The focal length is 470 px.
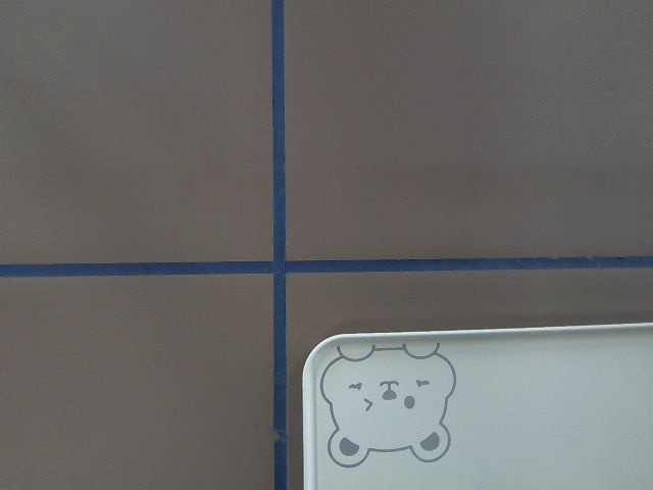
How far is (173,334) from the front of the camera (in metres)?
0.38

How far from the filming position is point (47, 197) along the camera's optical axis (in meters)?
0.37

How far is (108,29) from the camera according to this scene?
0.38 m

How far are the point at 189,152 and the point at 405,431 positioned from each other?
0.945ft

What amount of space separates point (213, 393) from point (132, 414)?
6.5 centimetres

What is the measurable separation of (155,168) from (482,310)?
293 mm

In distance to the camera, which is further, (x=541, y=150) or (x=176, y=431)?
(x=541, y=150)

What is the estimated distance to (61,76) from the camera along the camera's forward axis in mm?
373

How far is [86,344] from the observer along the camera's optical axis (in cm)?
37.2

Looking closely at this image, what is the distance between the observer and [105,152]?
375 mm

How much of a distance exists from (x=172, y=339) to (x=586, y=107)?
40.1cm

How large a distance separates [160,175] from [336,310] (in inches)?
7.03

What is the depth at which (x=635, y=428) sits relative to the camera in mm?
411

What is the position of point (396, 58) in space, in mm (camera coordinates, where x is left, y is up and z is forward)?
(-58, 159, 398)

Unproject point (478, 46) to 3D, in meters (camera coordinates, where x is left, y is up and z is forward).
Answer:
(-0.129, 0.172, 0.405)

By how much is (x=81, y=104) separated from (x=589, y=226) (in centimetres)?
43.4

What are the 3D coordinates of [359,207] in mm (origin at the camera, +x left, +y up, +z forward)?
(-27, 33, 394)

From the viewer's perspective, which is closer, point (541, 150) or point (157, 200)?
point (157, 200)

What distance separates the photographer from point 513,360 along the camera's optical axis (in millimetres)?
402

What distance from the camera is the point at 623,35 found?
1.368 feet
